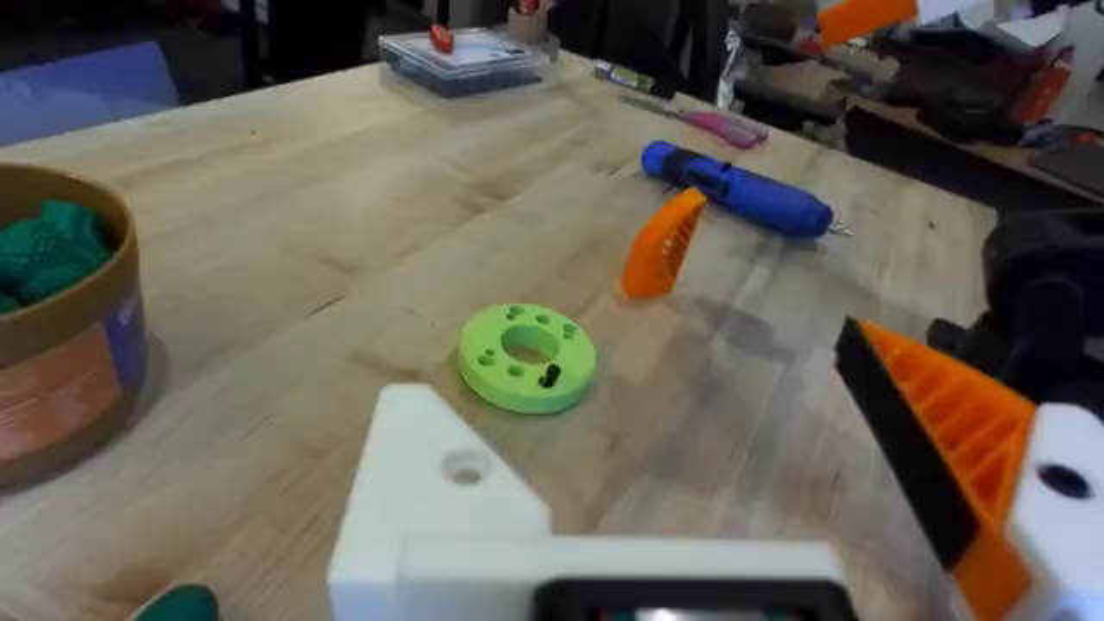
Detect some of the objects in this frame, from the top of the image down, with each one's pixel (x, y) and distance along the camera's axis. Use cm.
- clear plastic box: [482, 59], 78.9 cm
- pink scissors: [740, 133], 83.5 cm
- blue electric screwdriver: [787, 211], 61.3 cm
- green mesh fabric: [43, 256], 27.5 cm
- green plastic disc: [518, 357], 41.0 cm
- brown round container: [73, 361], 26.3 cm

